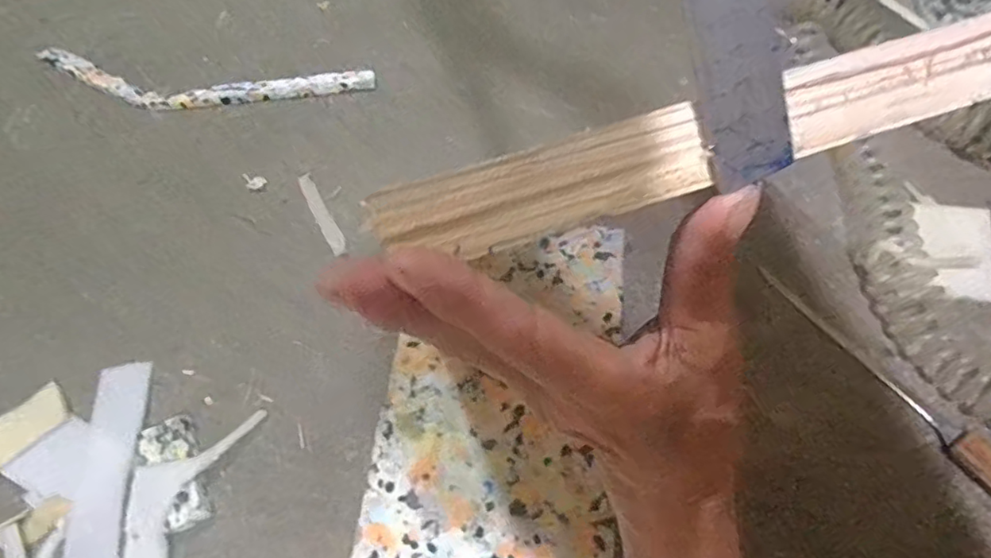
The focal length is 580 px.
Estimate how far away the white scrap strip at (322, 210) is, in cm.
67.7
